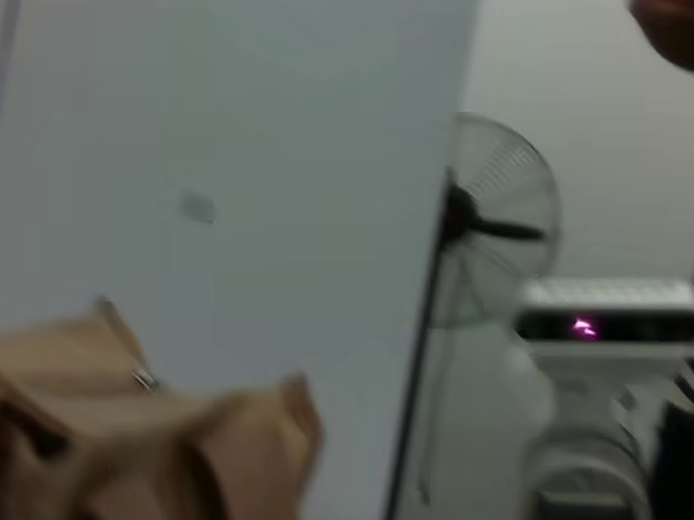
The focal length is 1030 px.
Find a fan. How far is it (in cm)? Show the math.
Pixel: (501, 209)
Opposite edges: (484, 320), (516, 133)
Size in the image = √((516 - 484)² + (320 - 133)²) = 190 px
Physical size ≈ 49.4 cm
Distance = focal length × physical size / size in the image = 1030 × 49.4 / 190 = 267.8 cm
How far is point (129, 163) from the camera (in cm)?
91.0
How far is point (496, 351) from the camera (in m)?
2.702
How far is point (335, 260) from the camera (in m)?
0.870
